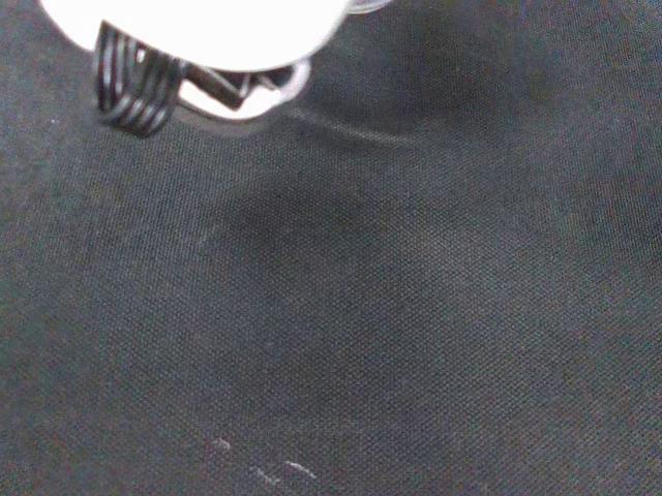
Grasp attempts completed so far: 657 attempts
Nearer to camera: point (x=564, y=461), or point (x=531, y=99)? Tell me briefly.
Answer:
The closer one is point (x=564, y=461).
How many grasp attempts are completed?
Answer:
657 attempts
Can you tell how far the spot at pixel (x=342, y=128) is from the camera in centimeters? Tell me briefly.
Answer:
Maybe 14.8 centimeters.
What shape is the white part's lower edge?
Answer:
Rounded, curving outward
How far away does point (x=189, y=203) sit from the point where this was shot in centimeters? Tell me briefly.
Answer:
13.8 centimeters.
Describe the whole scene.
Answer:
A dark, finely woven fabric-like surface fills most of the view, with a few pale marks near the bottom. At the upper left, a rounded white part with a ribbed black piece and some dark and clear details reaches into the frame. No other separate objects stand out on the surface.
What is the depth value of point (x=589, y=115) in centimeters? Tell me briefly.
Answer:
Point (x=589, y=115) sits about 15.3 centimeters away.
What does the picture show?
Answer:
A rounded white device part with a ribbed black piece hangs over a dark woven surface.
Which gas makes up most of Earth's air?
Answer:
Nitrogen
